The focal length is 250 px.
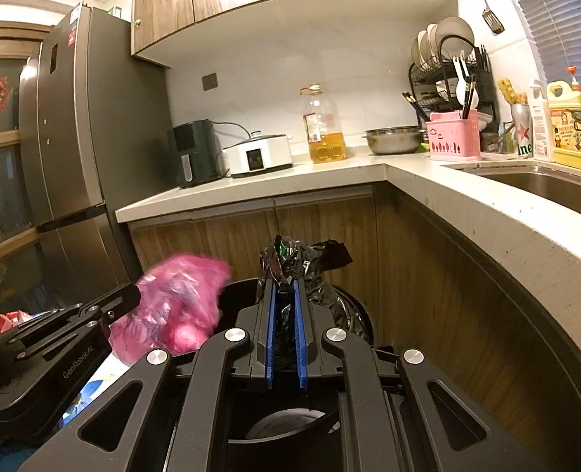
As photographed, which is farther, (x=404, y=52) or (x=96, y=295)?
(x=404, y=52)

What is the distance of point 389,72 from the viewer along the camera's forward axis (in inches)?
39.02

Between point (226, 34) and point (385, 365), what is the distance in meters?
1.36

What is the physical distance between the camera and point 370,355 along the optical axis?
0.07 meters

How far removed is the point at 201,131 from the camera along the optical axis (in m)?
1.04

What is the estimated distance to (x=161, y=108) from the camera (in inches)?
43.29

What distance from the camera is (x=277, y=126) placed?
1164 millimetres

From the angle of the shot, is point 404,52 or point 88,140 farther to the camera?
point 404,52

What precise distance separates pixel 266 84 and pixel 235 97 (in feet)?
0.58

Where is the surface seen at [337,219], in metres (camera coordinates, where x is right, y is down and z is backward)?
(0.137, -0.047, -0.728)

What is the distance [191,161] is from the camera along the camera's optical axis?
3.337ft

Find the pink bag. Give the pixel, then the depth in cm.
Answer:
(179, 292), 17.5 cm

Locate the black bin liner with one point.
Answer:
(303, 259)

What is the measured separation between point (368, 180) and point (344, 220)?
13.8cm

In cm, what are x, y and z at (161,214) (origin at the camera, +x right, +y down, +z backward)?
(-44.7, -7.0, -78.9)

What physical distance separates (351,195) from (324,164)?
266mm

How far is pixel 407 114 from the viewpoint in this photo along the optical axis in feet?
3.46

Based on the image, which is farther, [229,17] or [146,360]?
[229,17]

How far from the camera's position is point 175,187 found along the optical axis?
124.4cm
